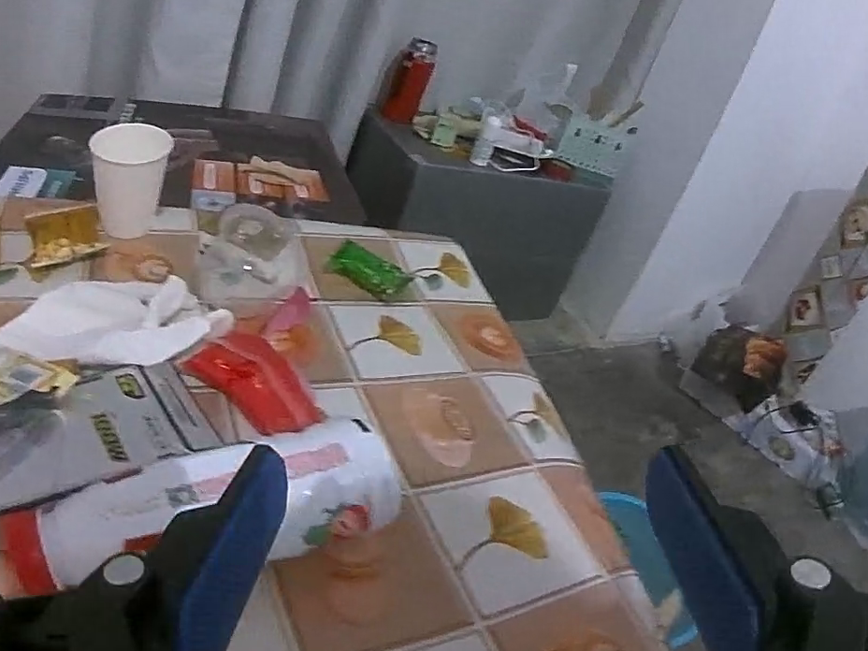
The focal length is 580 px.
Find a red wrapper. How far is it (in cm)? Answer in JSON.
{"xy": [254, 380], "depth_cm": 35.6}
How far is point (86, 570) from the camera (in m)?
0.201
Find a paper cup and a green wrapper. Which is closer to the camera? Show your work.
Paper cup: pixel (130, 179), depth ~ 41.4 cm
Green wrapper: pixel (371, 267), depth ~ 52.1 cm
Depths: 41.4 < 52.1
Closer: paper cup
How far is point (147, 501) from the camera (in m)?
0.224
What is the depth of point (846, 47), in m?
1.267
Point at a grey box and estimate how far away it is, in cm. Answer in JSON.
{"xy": [39, 459], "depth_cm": 24.1}
